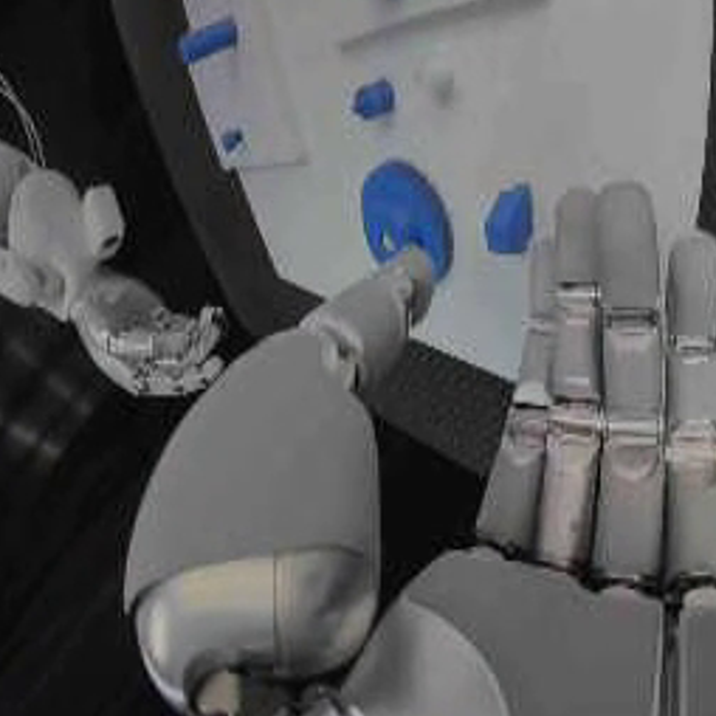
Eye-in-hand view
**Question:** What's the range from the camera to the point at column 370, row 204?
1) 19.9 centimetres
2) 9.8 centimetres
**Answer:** 1) 19.9 centimetres

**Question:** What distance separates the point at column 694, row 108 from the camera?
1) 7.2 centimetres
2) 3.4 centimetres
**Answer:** 1) 7.2 centimetres

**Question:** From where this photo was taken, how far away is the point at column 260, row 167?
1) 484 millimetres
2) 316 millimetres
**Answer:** 2) 316 millimetres

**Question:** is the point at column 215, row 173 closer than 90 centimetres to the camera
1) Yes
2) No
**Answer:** 1) Yes

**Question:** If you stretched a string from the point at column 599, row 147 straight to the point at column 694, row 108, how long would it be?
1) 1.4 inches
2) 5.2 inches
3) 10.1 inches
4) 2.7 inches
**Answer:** 1) 1.4 inches

